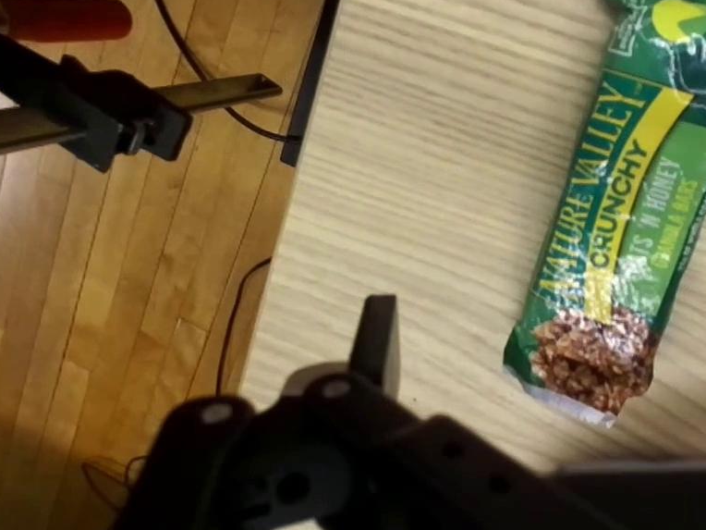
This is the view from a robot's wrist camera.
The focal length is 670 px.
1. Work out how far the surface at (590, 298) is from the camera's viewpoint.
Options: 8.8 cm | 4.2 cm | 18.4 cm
18.4 cm
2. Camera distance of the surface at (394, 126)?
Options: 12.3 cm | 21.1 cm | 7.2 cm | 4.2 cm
21.1 cm
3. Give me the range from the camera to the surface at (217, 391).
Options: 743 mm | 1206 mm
1206 mm
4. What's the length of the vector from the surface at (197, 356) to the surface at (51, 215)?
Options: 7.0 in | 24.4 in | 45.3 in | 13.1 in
13.1 in
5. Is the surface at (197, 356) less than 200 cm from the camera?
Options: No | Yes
Yes
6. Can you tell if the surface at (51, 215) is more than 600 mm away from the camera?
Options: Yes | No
Yes
